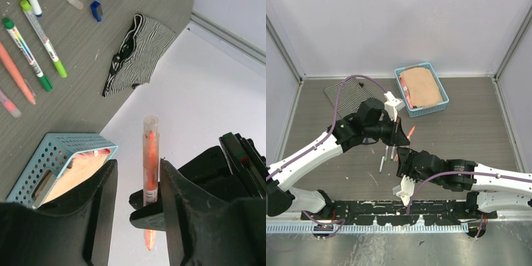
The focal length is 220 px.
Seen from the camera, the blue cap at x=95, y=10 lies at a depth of 13.7 inches.
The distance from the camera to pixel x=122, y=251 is 27.6 inches.
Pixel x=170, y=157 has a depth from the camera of 29.6 inches.
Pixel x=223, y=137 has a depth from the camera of 6.3 inches.
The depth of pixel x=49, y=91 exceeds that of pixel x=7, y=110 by 2.3 inches.
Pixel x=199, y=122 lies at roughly 30.3 inches from the camera.
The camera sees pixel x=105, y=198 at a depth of 4.0 inches.
